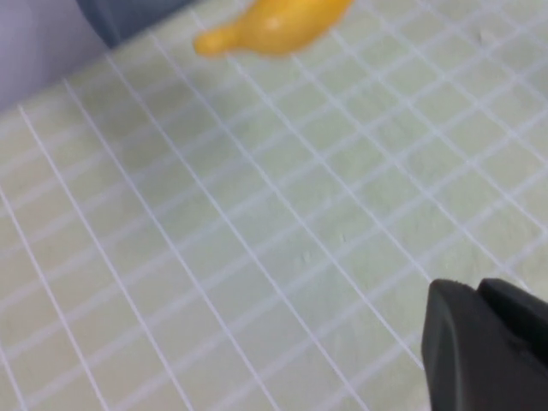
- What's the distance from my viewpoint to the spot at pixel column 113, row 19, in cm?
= 61.5
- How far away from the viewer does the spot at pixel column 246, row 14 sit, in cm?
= 26.7
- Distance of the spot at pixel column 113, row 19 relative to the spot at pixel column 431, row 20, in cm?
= 35.8
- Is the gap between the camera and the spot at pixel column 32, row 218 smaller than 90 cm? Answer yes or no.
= yes
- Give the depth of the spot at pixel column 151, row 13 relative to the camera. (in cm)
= 59.9
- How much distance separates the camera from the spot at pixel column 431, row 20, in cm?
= 51.4
